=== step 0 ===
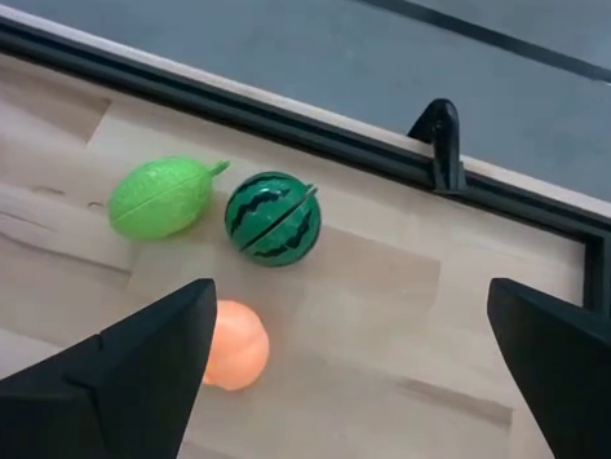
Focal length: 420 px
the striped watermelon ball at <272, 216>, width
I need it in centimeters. 5.9 cm
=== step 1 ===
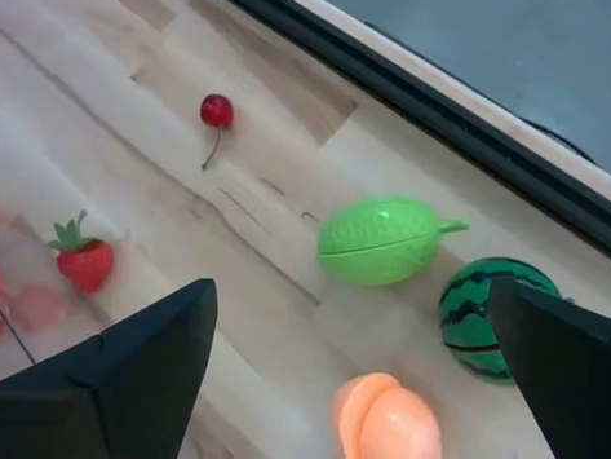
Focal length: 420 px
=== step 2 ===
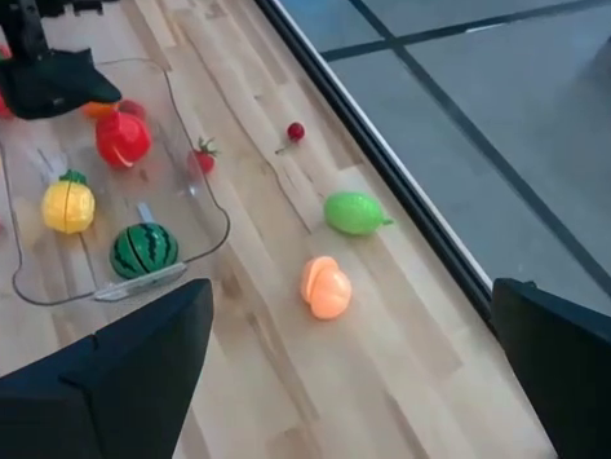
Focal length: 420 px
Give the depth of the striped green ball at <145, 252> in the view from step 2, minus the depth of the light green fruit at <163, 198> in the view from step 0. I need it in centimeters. 11.0 cm
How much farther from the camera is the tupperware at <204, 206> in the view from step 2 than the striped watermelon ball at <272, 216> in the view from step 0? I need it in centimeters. 24.4 cm
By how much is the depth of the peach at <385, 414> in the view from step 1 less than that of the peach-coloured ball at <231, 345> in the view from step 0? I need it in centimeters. 3.8 cm
